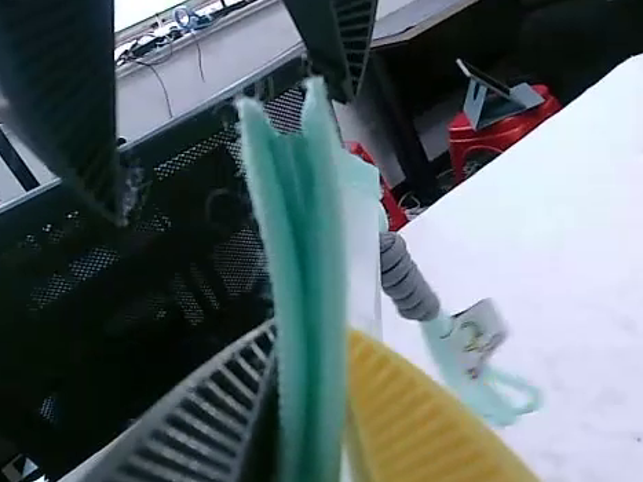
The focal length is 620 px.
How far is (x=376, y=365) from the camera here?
0.120 meters

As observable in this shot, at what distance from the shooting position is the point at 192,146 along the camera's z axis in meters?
0.544

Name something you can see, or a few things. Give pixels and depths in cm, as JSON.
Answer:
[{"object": "mint-green pouch", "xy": [304, 216], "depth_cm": 11.6}]

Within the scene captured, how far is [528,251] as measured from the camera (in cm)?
45.3

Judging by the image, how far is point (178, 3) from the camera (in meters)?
2.188

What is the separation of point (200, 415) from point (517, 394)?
0.883 ft

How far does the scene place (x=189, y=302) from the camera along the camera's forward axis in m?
0.631

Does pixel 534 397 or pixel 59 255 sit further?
pixel 59 255

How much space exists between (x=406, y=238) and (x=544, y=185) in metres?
0.132

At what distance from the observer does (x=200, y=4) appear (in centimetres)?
220.0

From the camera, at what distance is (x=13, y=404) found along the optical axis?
2.000 ft

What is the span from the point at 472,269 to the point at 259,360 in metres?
0.373

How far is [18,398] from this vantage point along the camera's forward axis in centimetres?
60.8

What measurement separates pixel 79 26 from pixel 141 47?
2163mm

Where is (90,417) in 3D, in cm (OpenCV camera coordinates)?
(-23.1, 17.7, 63.9)

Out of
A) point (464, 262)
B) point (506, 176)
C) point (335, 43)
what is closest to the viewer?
point (335, 43)

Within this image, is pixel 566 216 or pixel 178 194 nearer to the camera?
pixel 566 216

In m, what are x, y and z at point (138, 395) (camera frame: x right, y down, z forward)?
(-0.186, 0.158, 0.648)
